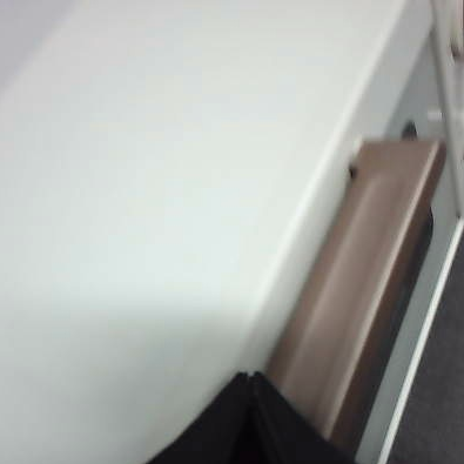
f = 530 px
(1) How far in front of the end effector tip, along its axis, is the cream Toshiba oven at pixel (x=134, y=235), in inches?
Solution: 2.2 inches
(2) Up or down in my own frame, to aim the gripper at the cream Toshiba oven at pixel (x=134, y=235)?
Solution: up
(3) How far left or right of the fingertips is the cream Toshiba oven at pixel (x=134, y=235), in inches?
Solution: left: 1.4 inches
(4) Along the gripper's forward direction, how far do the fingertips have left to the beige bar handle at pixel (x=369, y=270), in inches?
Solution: 1.6 inches
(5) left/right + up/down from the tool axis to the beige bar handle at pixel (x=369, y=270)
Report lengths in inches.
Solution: right: 1.3 inches and up: 0.8 inches
